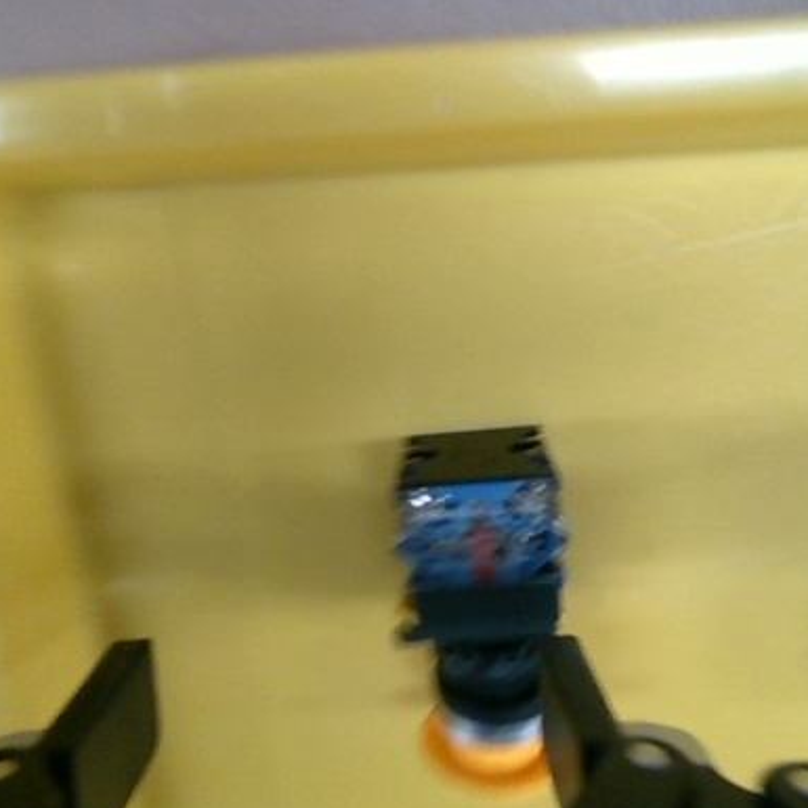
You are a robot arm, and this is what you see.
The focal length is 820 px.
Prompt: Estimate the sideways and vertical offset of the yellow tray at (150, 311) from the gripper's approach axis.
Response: 5.0 centimeters left; 6.9 centimeters up

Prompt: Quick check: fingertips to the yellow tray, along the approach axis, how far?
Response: 4.5 centimeters

